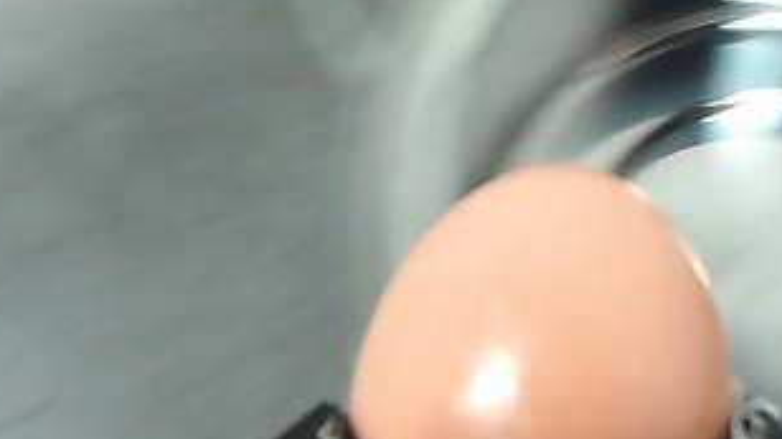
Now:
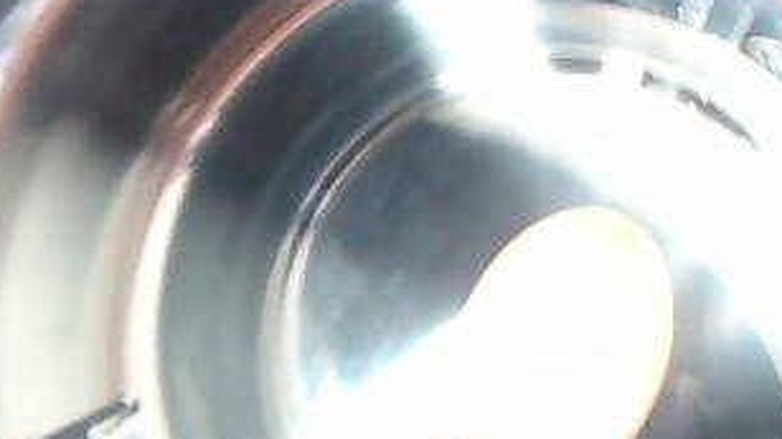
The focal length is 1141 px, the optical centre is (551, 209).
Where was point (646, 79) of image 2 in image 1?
out of view
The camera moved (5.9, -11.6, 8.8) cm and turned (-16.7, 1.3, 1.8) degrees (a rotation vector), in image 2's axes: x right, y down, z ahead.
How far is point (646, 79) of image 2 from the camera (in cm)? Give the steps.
Same point in image 1: out of view, so can't triangulate
Depth by eye ≈ 28.2 cm
